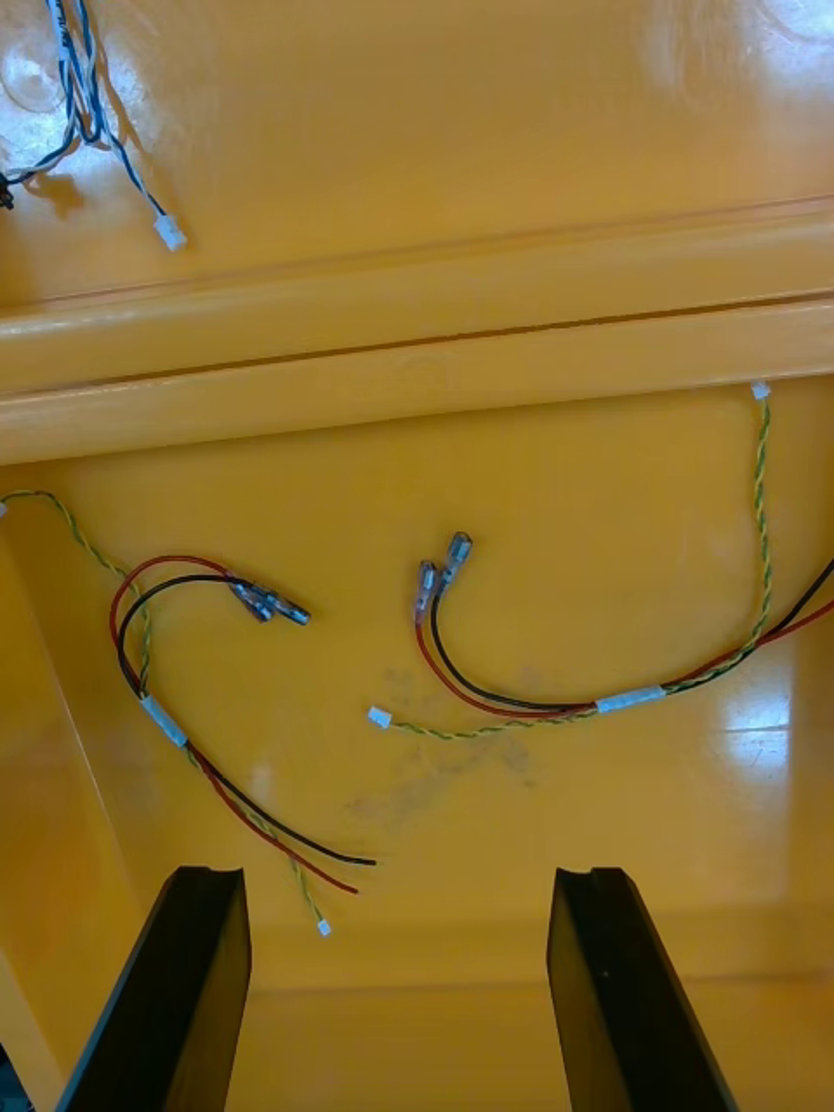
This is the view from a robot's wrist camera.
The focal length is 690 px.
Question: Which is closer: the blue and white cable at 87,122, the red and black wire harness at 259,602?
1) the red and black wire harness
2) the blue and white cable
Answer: 2

